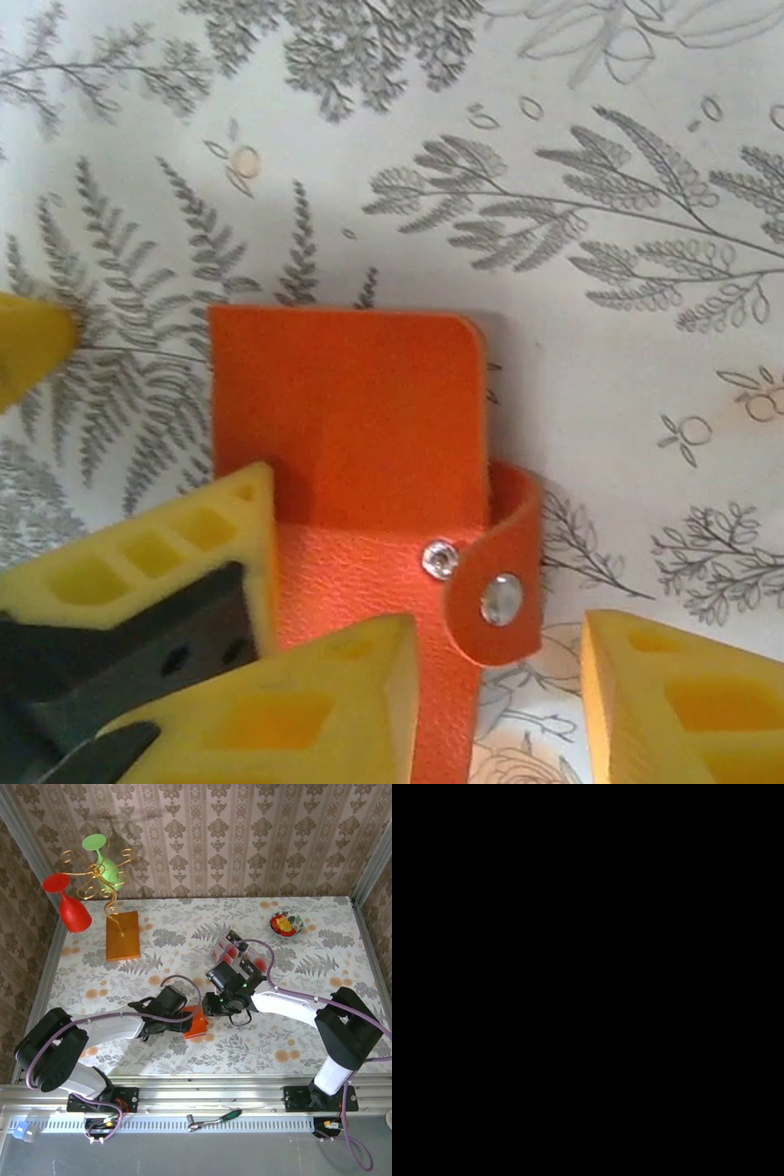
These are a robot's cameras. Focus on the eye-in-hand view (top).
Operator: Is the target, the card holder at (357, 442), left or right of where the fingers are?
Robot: My answer: left.
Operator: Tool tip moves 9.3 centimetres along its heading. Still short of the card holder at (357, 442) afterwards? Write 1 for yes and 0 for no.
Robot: 0
